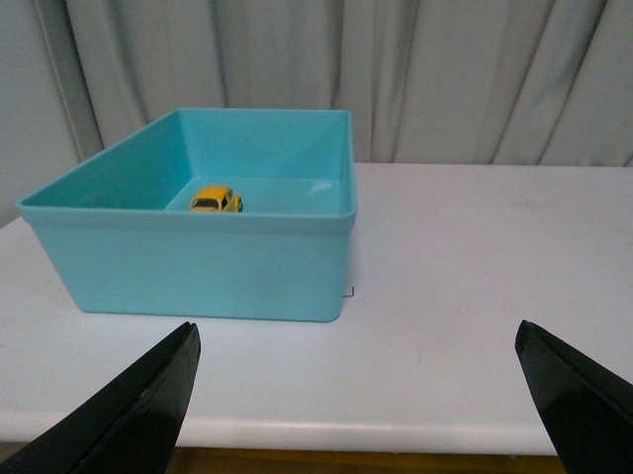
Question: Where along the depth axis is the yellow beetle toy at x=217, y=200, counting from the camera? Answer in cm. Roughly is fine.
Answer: about 46 cm

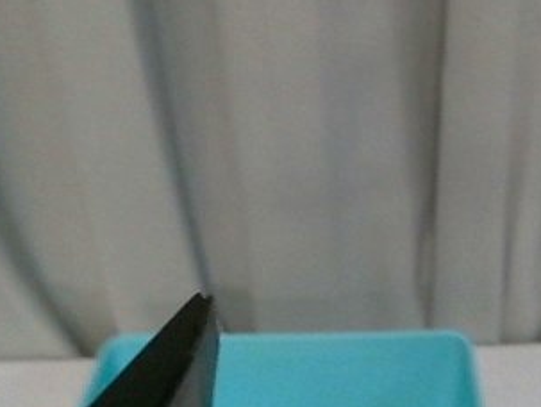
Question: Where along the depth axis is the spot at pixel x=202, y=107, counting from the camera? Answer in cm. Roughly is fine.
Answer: about 46 cm

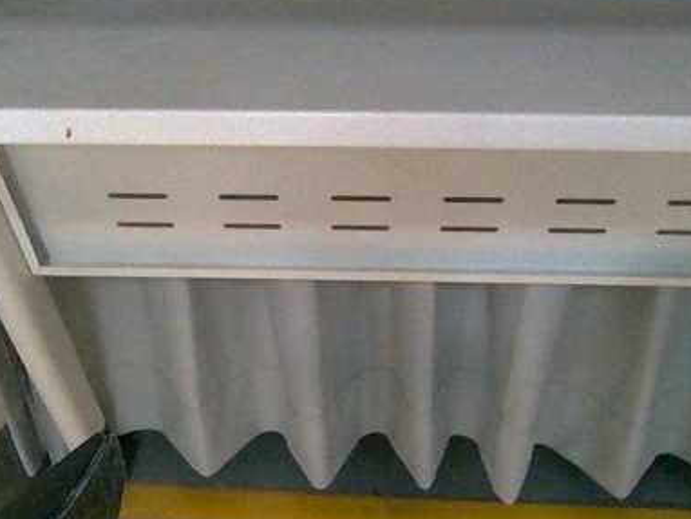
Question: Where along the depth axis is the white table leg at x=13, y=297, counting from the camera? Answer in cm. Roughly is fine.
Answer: about 55 cm

